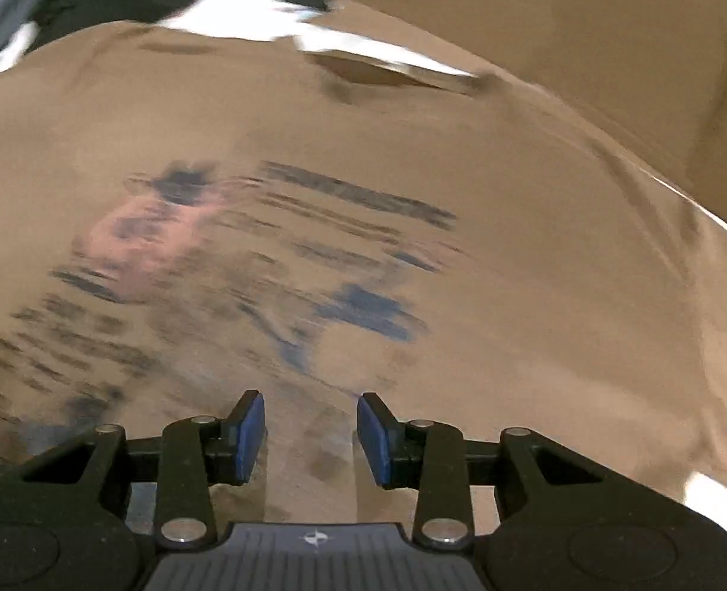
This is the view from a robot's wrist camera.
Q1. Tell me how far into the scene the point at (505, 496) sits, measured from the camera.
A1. 3.0 inches

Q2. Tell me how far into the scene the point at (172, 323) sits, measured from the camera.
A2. 8.1 inches

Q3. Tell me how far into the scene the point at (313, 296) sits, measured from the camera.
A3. 8.4 inches

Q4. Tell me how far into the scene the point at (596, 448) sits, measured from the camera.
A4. 7.1 inches

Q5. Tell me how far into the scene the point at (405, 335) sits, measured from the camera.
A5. 8.1 inches

